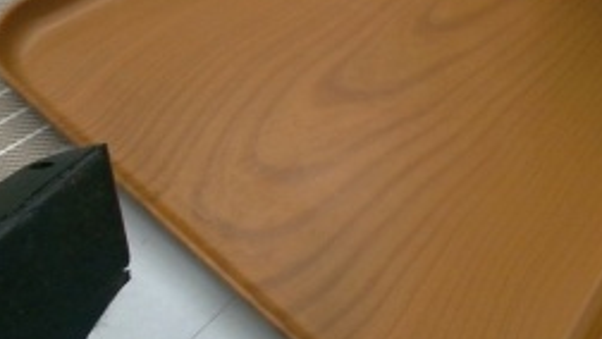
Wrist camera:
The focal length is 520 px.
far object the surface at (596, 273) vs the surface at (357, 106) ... surface at (357, 106)
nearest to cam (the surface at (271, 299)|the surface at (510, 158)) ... surface at (271, 299)
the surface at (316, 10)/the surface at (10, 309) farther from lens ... surface at (316, 10)
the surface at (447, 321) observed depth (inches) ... 7.1
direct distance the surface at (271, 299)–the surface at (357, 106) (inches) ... 3.8
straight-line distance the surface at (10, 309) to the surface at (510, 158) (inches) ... 8.2
